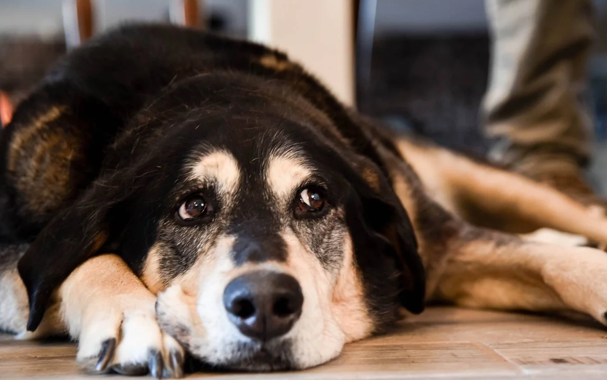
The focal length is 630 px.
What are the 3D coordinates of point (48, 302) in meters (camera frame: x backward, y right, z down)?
(-1.51, -0.61, 0.27)

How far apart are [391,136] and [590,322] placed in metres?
1.47

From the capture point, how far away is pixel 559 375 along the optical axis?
3.72 ft

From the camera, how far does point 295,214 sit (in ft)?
4.91

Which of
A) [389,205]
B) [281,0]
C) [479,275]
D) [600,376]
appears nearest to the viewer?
[600,376]

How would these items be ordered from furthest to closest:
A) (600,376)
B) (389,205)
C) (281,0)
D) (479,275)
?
(281,0) > (479,275) > (389,205) > (600,376)

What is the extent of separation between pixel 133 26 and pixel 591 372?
172 cm

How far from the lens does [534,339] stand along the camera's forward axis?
149cm

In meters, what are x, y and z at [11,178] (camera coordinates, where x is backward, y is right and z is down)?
(-1.77, -0.81, -0.03)

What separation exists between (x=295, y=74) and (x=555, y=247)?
3.36 ft

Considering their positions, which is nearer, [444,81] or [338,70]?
[338,70]

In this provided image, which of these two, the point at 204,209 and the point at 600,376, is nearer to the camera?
the point at 600,376

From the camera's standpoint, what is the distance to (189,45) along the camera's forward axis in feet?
6.84

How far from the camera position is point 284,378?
45.7 inches

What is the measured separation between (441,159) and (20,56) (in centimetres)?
823

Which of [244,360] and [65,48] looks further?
[65,48]

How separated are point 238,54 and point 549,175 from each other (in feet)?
6.71

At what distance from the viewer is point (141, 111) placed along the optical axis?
1751mm

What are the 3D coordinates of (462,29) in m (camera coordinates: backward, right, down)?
(-11.02, 2.76, -2.79)

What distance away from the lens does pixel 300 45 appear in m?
3.48

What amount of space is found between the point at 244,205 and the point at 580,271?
916 mm

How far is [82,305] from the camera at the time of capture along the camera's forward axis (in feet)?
4.50

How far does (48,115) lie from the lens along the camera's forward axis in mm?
1797
